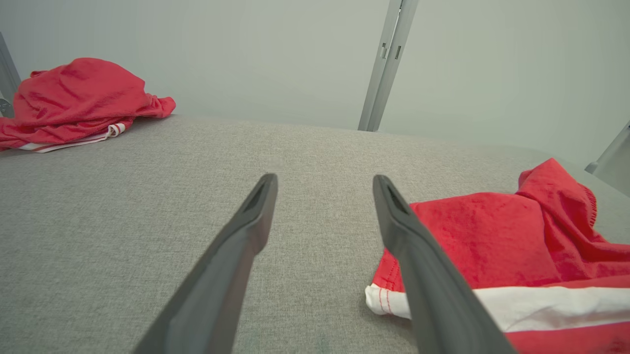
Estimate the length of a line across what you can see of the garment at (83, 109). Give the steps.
Physical span ~ 10.9 cm
Opposite edges: (74, 60), (90, 142)
Span in the image = sqrt((90 - 74)**2 + (142 - 60)**2) = 84 px
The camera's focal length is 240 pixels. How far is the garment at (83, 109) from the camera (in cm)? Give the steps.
Depth = focal length * physical span / span in the image = 240 * 10.9 / 84 = 31.1 cm
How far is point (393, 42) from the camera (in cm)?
65.6
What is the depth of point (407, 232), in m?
0.08
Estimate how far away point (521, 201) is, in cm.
20.4
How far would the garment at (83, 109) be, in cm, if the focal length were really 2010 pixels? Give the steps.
Depth = focal length * physical span / span in the image = 2010 * 10.9 / 84 = 260.8 cm
